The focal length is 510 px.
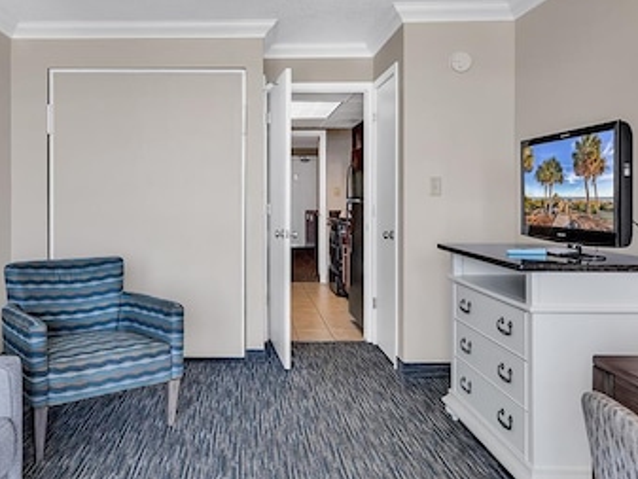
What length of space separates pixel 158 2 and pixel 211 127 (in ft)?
2.97

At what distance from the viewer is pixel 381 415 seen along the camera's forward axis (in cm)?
302

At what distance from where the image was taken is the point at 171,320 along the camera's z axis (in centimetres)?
258

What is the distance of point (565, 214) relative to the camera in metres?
2.61

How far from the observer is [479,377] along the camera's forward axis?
106 inches

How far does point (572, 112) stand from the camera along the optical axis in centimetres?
297

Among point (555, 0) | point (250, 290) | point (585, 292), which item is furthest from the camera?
point (250, 290)

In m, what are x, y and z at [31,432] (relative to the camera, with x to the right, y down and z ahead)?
(-1.46, 0.97, 2.44)

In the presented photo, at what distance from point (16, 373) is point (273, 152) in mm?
2499

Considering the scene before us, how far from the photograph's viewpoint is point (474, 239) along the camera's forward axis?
3601mm

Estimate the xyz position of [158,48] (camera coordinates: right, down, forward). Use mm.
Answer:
(-1161, -1375, 3439)

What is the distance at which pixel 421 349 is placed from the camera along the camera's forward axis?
3625 mm

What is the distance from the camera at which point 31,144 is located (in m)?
3.31

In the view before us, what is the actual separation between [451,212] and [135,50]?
245 centimetres

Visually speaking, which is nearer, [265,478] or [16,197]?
[265,478]

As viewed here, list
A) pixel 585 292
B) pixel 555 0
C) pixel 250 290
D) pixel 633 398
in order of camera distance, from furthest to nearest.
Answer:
pixel 250 290 > pixel 555 0 > pixel 585 292 > pixel 633 398

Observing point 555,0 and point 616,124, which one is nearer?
point 616,124

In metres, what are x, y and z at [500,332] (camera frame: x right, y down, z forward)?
(0.76, 0.39, 2.47)

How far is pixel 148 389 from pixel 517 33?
3.24 m

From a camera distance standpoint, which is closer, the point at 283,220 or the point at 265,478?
the point at 265,478

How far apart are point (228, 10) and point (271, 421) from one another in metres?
2.54

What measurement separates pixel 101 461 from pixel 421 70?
115 inches

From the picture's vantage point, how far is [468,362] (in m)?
2.83
